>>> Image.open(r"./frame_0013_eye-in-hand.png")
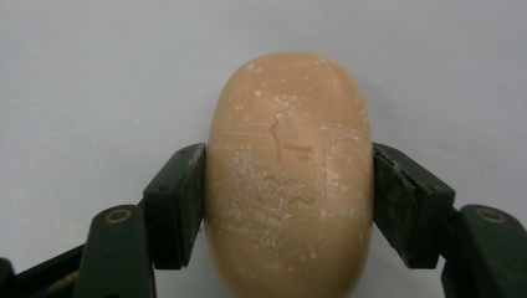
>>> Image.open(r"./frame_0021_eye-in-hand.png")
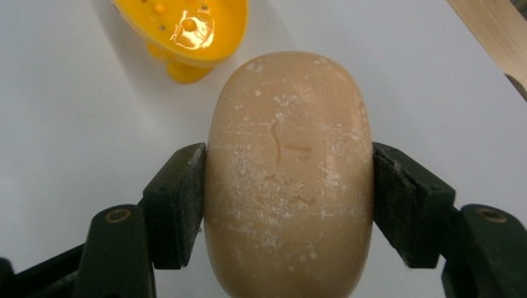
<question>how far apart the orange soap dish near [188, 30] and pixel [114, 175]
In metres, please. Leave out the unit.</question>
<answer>0.098</answer>
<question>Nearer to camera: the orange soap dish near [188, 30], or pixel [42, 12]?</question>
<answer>orange soap dish near [188, 30]</answer>
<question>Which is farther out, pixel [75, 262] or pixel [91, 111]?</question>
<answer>pixel [91, 111]</answer>
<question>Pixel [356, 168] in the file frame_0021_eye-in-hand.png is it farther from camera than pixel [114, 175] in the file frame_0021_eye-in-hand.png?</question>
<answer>No</answer>
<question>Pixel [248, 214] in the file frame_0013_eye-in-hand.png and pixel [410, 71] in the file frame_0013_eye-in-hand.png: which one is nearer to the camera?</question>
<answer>pixel [248, 214] in the file frame_0013_eye-in-hand.png</answer>
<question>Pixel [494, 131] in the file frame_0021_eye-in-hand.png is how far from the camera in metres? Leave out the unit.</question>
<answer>0.208</answer>
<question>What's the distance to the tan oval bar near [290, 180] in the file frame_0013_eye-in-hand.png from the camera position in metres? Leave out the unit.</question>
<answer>0.074</answer>
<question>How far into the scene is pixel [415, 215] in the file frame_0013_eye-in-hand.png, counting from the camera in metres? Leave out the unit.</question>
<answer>0.068</answer>
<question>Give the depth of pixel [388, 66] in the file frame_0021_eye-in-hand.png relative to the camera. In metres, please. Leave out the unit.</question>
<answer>0.210</answer>
